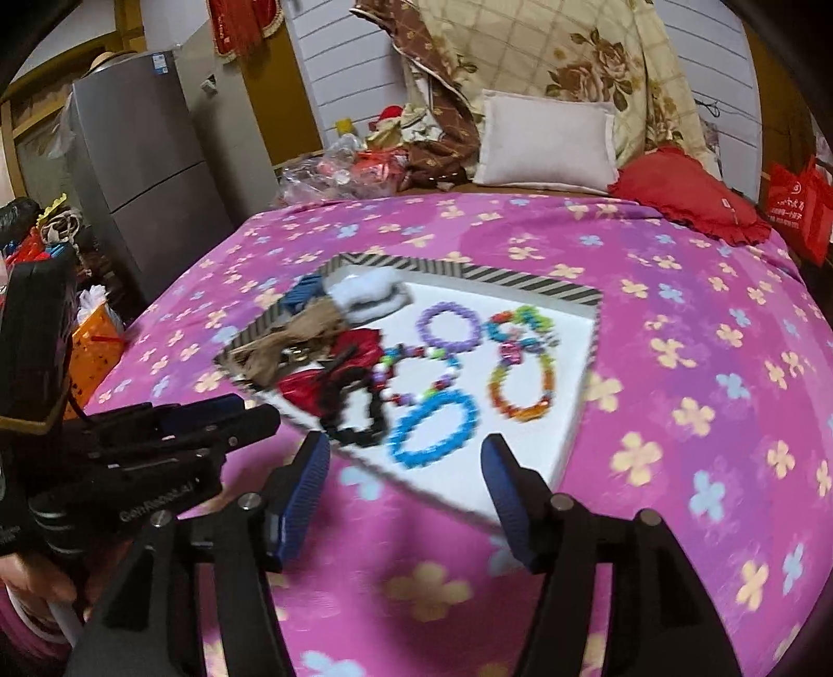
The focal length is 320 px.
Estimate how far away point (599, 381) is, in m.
0.223
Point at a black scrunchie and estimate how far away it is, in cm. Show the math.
Location: (331, 400)
Endpoints: (321, 416), (381, 401)
Apparent span = √((381 − 321)² + (416 − 401)²) = 62 px
Physical span ≈ 4.9 cm
Depth = focal length × physical span ÷ apparent span = 320 × 4.9 ÷ 62 = 25.3 cm
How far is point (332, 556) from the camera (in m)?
0.173
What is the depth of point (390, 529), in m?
0.182
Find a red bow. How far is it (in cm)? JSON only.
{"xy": [299, 389], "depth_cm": 26.5}
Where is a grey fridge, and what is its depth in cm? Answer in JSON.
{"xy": [154, 212], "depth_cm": 93.8}
